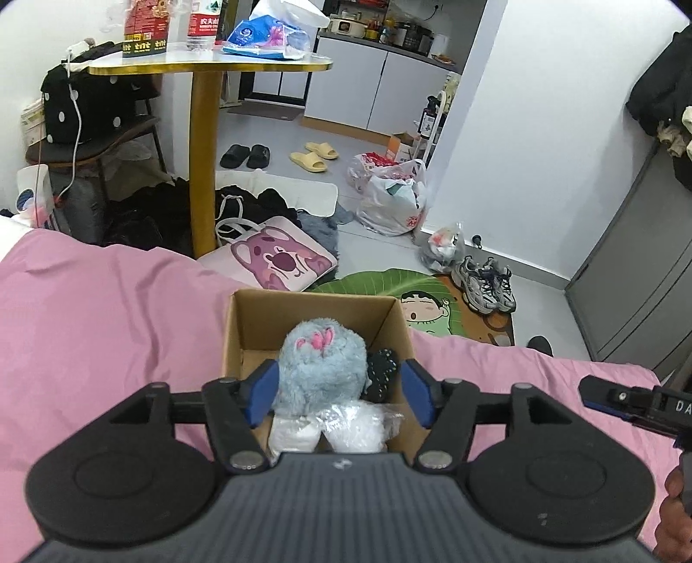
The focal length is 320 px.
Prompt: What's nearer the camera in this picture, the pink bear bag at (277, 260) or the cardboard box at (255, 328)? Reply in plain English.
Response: Between the cardboard box at (255, 328) and the pink bear bag at (277, 260), the nearer to the camera turns out to be the cardboard box.

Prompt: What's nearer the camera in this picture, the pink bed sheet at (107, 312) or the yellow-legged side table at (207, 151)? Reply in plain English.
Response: Between the yellow-legged side table at (207, 151) and the pink bed sheet at (107, 312), the nearer to the camera turns out to be the pink bed sheet.

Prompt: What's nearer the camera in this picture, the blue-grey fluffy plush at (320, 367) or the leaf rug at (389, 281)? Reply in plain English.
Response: Between the leaf rug at (389, 281) and the blue-grey fluffy plush at (320, 367), the nearer to the camera turns out to be the blue-grey fluffy plush.

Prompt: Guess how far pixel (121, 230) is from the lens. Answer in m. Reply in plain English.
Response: The camera sees pixel (121, 230) at a depth of 0.836 m.

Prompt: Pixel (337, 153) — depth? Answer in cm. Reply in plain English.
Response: From the viewpoint of this photo, pixel (337, 153) is 187.2 cm away.

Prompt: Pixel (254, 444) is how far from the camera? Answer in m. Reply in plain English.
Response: In camera coordinates, pixel (254, 444) has a depth of 0.066 m.

